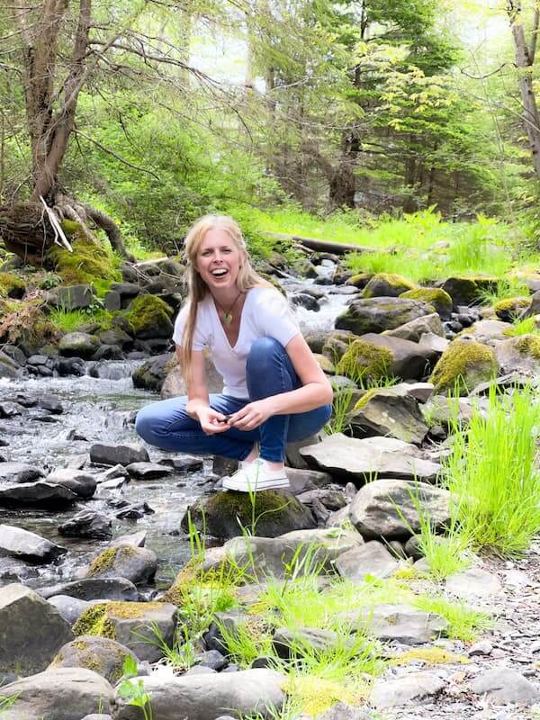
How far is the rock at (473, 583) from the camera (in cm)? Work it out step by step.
Endpoints: (445, 585), (500, 583)
Real size ≈ 18.4 cm
Size in pixels = sqrt((500 - 445)^2 + (585 - 583)^2) = 55 px
Focal length ≈ 770 px
Distance from the camera = focal length * real size / size in pixels = 770 * 18.4 / 55 = 257.6 cm
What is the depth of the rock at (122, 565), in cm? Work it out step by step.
Endpoints: (93, 559), (157, 569)
Real size ≈ 26.4 cm
Size in pixels = sqrt((157 - 93)^2 + (569 - 559)^2) = 65 px
Distance from the camera = focal length * real size / size in pixels = 770 * 26.4 / 65 = 312.7 cm
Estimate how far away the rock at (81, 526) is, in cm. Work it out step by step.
Endpoints: (58, 527), (112, 527)
Real size ≈ 26.1 cm
Size in pixels = 112 - 58 = 54 px
Distance from the camera = focal length * real size / size in pixels = 770 * 26.1 / 54 = 372.2 cm
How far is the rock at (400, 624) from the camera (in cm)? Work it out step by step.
Endpoints: (341, 617), (446, 632)
Real size ≈ 30.9 cm
Size in pixels = sqrt((446 - 341)^2 + (632 - 617)^2) = 106 px
Distance from the camera = focal length * real size / size in pixels = 770 * 30.9 / 106 = 224.5 cm
